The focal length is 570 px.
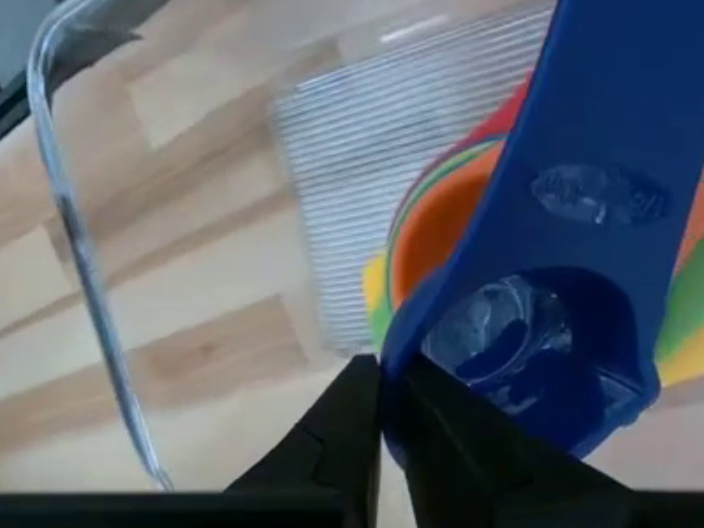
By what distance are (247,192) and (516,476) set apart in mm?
218

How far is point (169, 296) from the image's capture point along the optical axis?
298 mm

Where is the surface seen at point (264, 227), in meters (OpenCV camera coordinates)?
(-0.040, -0.016, 0.262)

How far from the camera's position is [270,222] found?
0.26 meters

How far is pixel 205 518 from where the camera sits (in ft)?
0.11

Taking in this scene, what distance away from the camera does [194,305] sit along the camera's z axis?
292mm

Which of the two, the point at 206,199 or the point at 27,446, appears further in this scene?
the point at 27,446

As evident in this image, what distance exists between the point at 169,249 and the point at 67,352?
12.0cm

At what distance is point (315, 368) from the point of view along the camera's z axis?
10.52 inches

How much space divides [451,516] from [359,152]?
179 mm

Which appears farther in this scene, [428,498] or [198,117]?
[198,117]

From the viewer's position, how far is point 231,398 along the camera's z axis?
295 mm

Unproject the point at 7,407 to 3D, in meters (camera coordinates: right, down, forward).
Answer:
(-0.246, 0.103, 0.394)

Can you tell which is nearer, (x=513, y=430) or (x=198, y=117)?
(x=513, y=430)

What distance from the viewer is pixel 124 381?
0.33 meters

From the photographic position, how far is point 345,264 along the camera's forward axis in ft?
0.81

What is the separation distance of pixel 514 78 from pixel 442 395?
0.15m
